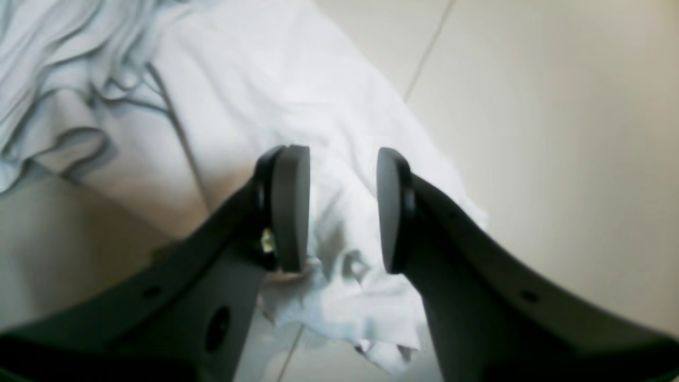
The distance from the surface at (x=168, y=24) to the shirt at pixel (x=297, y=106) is 9 cm.
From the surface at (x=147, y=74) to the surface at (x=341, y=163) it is 14 cm.
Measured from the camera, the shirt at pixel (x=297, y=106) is 20 cm away.
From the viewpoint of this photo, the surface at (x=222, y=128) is 19 cm away.
